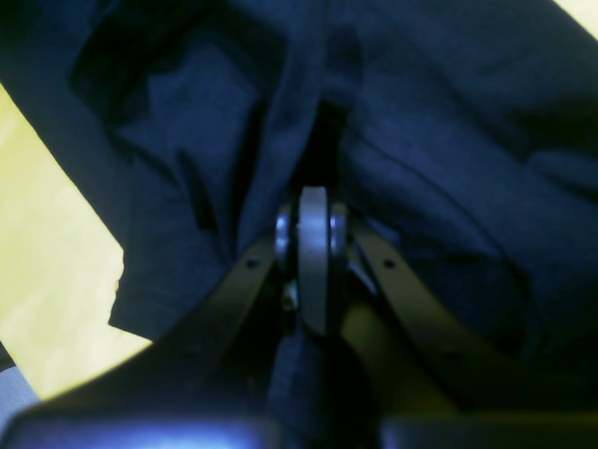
Input: What's the distance from my viewpoint to the shirt near <482, 188>?
[1] 18 centimeters
[2] 12 centimeters
[3] 26 centimeters
Output: 2
Input: Depth reading at pixel <293, 41>?
[1] 4 centimeters
[2] 7 centimeters
[3] 14 centimeters
[4] 2 centimeters
Output: 3
Input: Report the depth value at pixel <539, 271>.
[1] 5 centimeters
[2] 12 centimeters
Output: 2
Input: What's the depth of pixel <413, 345> in this frame?
[1] 3 centimeters
[2] 13 centimeters
[3] 27 centimeters
[4] 6 centimeters
Output: 4
Input: Is pixel <472, 177> at a shallower depth than pixel <185, 147>?
[1] Yes
[2] No
Output: 1
Input: What is the depth value of pixel <16, 277>?
[1] 13 centimeters
[2] 8 centimeters
[3] 5 centimeters
[4] 21 centimeters
Output: 4
